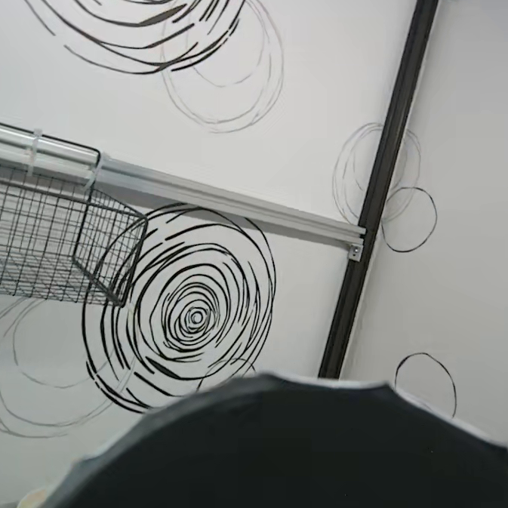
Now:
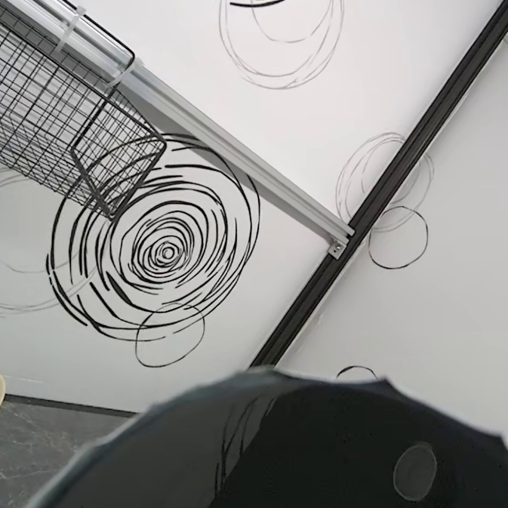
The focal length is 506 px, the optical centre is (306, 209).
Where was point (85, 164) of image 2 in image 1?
[91, 268]
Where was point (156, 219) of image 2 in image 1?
[175, 290]
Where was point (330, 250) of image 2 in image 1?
[350, 256]
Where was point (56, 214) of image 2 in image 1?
[82, 322]
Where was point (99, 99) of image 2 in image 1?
[80, 205]
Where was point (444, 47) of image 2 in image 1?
[388, 26]
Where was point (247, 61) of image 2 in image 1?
[206, 115]
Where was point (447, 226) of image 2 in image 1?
[450, 189]
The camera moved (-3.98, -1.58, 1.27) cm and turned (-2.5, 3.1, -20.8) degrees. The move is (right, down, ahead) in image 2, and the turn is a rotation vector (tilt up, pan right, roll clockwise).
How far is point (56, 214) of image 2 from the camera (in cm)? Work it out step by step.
Match in image 1: (82, 322)
Lens distortion: small, but non-square pixels can throw off triangulation
Depth ≈ 63.7 cm
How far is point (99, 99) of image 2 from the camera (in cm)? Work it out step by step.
Match in image 1: (80, 205)
Lens distortion: small, but non-square pixels can throw off triangulation
Depth ≈ 57.6 cm
